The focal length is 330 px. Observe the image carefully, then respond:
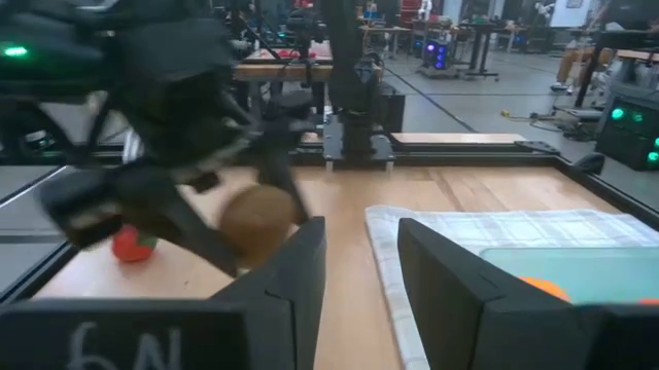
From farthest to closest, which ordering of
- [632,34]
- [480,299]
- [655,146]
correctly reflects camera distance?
[632,34], [655,146], [480,299]

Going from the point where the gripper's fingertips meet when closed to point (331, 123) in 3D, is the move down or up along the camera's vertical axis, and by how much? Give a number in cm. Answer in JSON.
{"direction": "up", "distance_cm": 13.3}

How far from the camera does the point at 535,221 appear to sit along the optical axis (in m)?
0.440

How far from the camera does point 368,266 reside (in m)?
0.365

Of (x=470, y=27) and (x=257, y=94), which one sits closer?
(x=257, y=94)

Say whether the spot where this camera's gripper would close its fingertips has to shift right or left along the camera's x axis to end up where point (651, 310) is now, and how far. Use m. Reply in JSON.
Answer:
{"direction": "right", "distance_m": 0.024}

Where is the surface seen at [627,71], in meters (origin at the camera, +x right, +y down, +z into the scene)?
(2.730, -1.006, 3.011)

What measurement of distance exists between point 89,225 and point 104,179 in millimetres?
28

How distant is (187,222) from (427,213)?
33.3 centimetres

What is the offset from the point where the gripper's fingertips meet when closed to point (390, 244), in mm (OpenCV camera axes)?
(62, 54, 277)

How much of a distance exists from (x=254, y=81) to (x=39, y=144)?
1289 millimetres

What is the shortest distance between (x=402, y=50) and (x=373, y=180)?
17.468ft

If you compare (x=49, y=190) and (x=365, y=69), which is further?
(x=365, y=69)

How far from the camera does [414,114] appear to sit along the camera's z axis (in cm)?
355.1

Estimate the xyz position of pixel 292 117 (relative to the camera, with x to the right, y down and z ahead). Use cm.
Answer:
(-3.0, -5.4, 27.9)

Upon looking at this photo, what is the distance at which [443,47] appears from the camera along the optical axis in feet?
16.774

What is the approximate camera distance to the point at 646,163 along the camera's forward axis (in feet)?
8.575

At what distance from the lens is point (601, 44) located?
3.191 meters

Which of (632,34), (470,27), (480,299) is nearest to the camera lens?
(480,299)

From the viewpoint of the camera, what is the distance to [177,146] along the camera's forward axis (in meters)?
0.219

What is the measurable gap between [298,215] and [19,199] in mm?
2640

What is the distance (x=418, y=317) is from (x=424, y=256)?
0.018 metres

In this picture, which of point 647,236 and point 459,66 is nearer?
point 647,236

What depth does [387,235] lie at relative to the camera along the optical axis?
399 millimetres

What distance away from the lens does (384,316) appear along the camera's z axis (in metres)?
0.305

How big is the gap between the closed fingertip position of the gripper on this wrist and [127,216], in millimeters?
159

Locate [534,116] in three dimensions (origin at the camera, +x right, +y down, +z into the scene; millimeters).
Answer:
(2232, -704, 3574)
